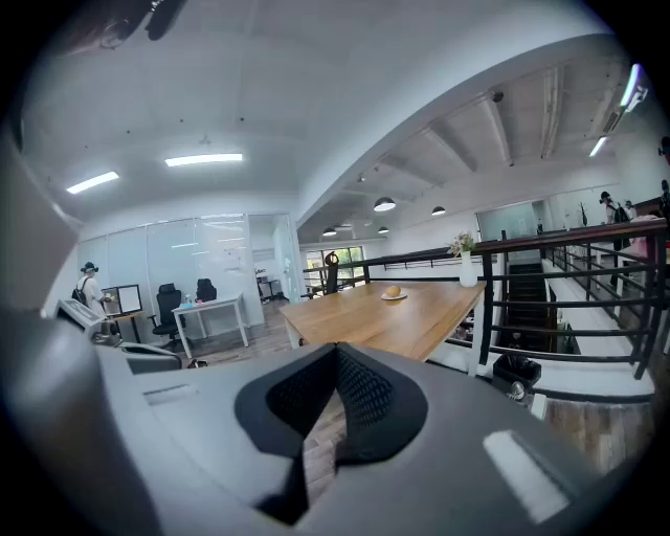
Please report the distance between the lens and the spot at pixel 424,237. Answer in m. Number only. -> 5.90
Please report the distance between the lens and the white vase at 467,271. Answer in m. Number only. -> 0.76
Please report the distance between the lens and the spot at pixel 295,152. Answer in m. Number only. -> 2.91
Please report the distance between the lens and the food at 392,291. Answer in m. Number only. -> 0.90
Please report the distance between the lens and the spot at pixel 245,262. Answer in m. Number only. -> 3.16
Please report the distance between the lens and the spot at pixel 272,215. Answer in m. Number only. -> 3.53
